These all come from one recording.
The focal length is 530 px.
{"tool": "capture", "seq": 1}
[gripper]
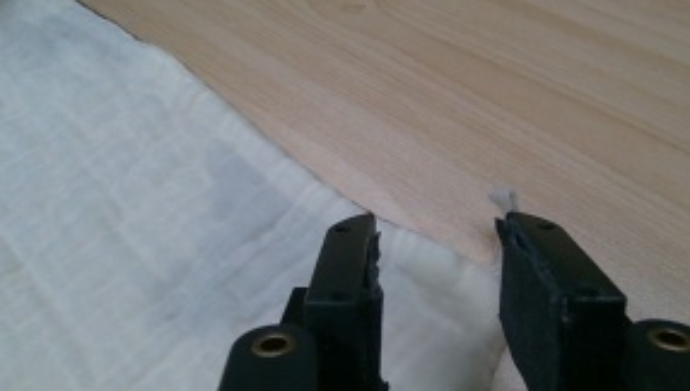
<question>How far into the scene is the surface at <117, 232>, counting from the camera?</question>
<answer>175 millimeters.</answer>
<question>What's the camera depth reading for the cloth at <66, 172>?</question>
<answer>195 millimeters.</answer>
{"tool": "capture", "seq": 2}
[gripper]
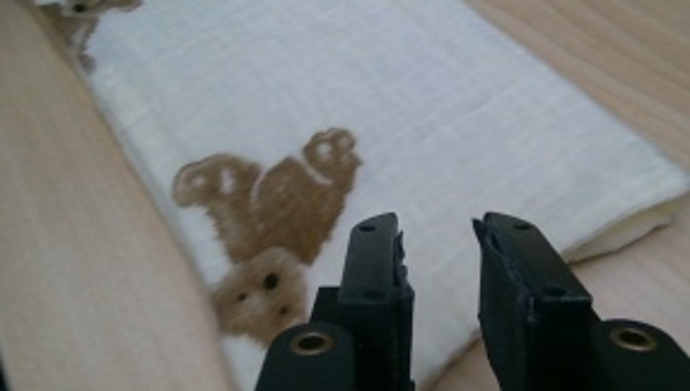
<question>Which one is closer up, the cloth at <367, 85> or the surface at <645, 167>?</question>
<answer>The surface at <645, 167>.</answer>
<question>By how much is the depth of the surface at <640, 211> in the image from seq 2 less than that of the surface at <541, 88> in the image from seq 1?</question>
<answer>26 millimeters.</answer>
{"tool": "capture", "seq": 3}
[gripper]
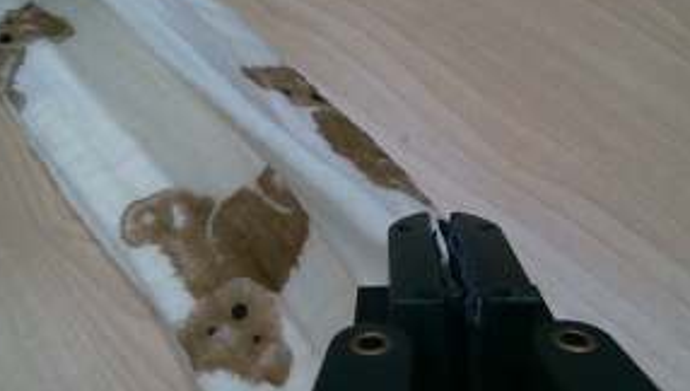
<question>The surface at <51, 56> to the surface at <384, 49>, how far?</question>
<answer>144 millimeters.</answer>
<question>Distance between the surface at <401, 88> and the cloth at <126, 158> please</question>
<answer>106 millimeters.</answer>
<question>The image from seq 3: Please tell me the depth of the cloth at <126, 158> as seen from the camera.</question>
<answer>201 millimeters.</answer>
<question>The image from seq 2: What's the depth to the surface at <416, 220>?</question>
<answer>166 millimeters.</answer>
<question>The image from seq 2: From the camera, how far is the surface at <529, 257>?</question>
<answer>78 millimeters.</answer>
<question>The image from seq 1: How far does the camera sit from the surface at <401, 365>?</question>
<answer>133 millimeters.</answer>
